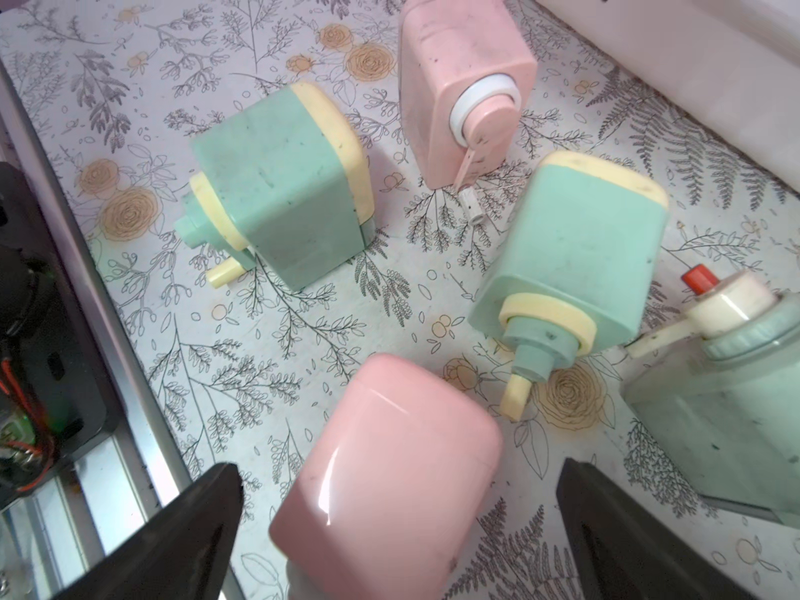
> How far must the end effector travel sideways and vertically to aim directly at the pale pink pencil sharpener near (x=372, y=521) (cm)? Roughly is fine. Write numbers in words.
left one centimetre; down one centimetre
